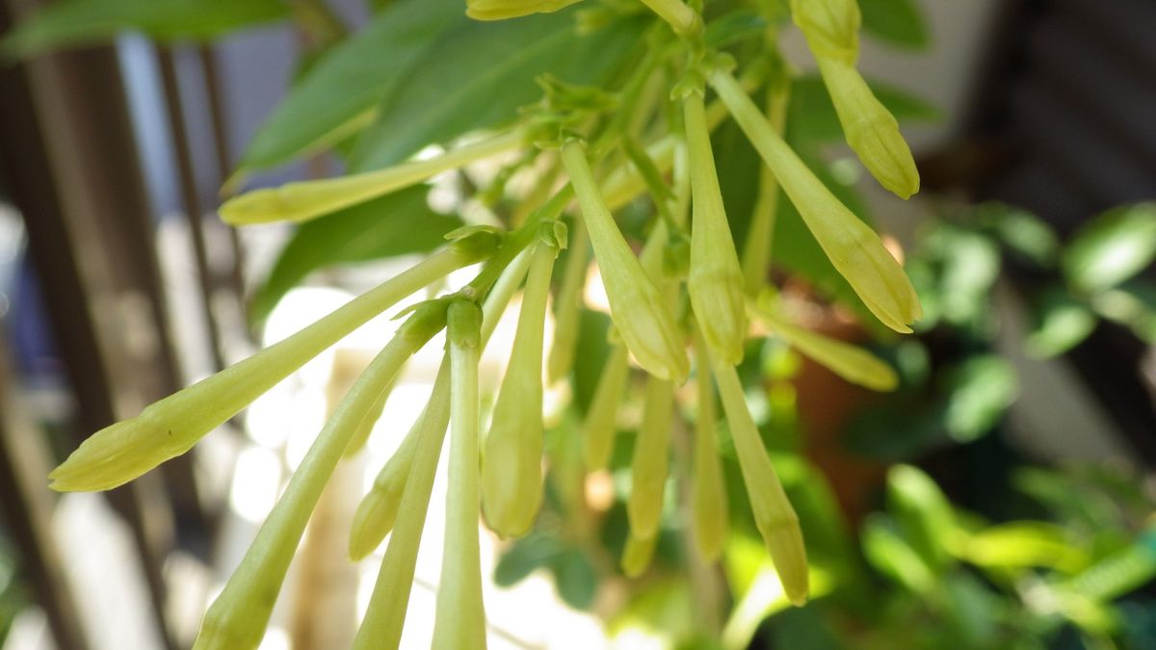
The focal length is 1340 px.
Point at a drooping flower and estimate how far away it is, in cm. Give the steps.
Location: (827, 217)
Edges: (712, 73), (908, 329)
Size in pixels = sqrt((908 - 712)^2 + (329 - 73)^2) = 322 px
True size: about 1.5 cm
Depth = focal length * true size / size in pixels = 1340 * 1.5 / 322 = 6.2 cm
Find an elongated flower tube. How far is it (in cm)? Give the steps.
Location: (239, 381)
Edges: (56, 489), (492, 236)
Size in pixels = sqrt((492 - 56)^2 + (489 - 236)^2) = 504 px
True size: about 2.3 cm
Depth = focal length * true size / size in pixels = 1340 * 2.3 / 504 = 6.1 cm
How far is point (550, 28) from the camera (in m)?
0.09
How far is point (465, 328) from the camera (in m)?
0.07
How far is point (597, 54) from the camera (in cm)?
8.5
